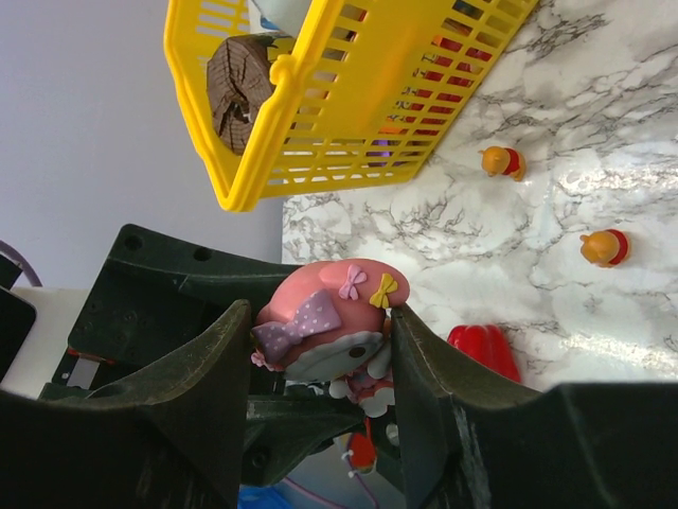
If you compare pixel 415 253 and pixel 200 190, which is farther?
pixel 200 190

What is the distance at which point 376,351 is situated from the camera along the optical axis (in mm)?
128

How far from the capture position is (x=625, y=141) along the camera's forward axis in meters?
0.333

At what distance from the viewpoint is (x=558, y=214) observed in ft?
1.244

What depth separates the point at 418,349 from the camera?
0.322 ft

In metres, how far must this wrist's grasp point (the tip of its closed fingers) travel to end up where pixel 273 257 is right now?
0.695

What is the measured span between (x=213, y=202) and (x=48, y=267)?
0.273m

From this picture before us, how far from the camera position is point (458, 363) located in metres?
0.089

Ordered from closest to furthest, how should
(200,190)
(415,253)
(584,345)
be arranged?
(584,345)
(415,253)
(200,190)

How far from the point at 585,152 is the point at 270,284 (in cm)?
31.8

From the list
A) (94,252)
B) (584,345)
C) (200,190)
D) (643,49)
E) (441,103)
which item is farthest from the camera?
(200,190)

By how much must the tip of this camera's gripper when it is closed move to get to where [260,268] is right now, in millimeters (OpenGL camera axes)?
(-30, 14, -34)

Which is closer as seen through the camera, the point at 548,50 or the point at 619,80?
the point at 619,80

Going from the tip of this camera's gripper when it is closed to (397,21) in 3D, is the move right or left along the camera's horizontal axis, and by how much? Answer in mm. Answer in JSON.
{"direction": "right", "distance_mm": 48}

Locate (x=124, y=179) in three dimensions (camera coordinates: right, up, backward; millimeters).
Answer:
(-349, 123, -662)

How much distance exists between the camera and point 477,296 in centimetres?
45.4

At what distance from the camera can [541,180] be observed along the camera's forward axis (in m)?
0.391

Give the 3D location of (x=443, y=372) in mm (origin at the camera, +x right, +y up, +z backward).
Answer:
(20, -23, -82)

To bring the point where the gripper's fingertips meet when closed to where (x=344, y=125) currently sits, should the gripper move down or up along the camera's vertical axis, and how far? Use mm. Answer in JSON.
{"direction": "up", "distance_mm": 137}

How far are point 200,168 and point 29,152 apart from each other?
24.5cm

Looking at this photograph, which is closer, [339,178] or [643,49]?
[643,49]

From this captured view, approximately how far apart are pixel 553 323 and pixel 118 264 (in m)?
0.365

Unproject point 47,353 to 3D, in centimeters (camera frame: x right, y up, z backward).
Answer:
(-13.3, -4.4, -18.6)

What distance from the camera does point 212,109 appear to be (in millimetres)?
427

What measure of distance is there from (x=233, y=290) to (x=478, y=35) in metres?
0.333

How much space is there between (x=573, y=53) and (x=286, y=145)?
26.5cm

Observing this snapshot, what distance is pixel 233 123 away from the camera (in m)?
0.411
